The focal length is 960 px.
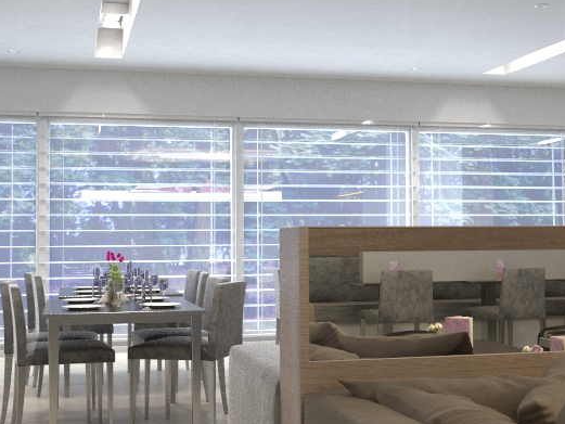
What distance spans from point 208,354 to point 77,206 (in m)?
4.22

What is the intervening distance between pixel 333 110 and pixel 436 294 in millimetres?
6781

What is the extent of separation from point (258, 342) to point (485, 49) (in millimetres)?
3330

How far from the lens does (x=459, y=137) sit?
9.50 m

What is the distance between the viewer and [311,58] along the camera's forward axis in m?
8.01

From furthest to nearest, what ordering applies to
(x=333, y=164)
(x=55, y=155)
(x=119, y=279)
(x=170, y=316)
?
(x=333, y=164)
(x=55, y=155)
(x=119, y=279)
(x=170, y=316)

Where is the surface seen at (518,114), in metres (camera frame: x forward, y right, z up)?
(9.47, 2.36, 0.97)

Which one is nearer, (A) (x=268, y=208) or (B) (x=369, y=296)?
(B) (x=369, y=296)

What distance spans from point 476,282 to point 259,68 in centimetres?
634

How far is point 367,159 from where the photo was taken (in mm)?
9278

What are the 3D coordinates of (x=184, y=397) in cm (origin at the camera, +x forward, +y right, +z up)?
(604, -61, -116)

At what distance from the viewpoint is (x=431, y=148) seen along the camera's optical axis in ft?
30.9

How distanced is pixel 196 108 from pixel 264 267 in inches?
63.0

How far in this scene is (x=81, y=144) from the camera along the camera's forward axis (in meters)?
8.70

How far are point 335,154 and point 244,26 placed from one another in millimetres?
2619

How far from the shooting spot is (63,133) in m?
8.55

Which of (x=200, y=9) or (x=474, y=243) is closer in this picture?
(x=474, y=243)

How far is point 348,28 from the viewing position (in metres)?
6.89

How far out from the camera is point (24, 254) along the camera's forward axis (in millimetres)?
8564

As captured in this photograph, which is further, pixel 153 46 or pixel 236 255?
pixel 236 255

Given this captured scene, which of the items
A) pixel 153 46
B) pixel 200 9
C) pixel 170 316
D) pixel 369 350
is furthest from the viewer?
pixel 153 46

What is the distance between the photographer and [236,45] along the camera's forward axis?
748cm

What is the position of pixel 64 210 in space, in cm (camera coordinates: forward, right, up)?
(865, -194, 1)
